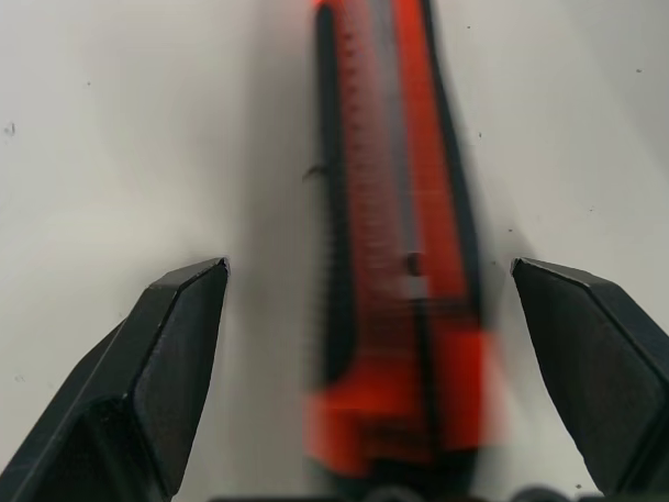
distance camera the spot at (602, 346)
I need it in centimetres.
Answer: Roughly 7.0cm
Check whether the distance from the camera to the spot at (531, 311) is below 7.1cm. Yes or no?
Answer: No
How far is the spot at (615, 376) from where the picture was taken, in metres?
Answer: Roughly 0.067m
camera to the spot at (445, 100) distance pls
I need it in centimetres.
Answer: Roughly 10.0cm
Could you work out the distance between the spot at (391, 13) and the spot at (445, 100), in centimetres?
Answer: Roughly 2.3cm
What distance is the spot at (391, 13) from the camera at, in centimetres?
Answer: Roughly 9.7cm
